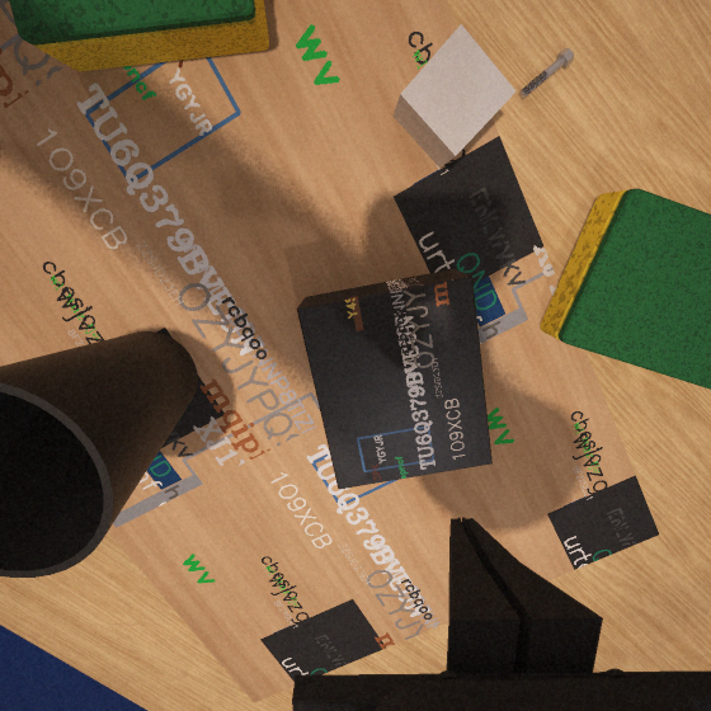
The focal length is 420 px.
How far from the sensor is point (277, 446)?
9.85 inches

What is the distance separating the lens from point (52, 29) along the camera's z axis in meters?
0.160

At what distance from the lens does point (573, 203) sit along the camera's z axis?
21.3 cm

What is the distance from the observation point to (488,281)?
0.732ft

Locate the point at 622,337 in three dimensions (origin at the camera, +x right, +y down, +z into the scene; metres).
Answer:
(0.130, -0.009, 0.203)

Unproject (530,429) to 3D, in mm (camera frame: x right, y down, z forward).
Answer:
(104, 44, 248)

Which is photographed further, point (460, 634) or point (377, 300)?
point (377, 300)

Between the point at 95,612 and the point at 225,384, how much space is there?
7.75 inches

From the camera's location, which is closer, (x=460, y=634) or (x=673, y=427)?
(x=460, y=634)

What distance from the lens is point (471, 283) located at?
186 mm

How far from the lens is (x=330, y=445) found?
0.208 meters

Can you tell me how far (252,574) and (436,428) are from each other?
170 millimetres

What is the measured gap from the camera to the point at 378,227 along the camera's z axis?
0.215m

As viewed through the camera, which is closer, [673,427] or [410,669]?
[673,427]

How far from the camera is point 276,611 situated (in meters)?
0.286

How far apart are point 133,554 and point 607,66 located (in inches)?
15.00

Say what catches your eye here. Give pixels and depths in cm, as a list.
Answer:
- sponge [640,286]: 19.6 cm
- box [399,377]: 19.8 cm
- cup [111,422]: 14.2 cm
- cube [452,98]: 16.9 cm
- bolt [561,61]: 19.1 cm

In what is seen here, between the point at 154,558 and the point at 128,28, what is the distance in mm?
285
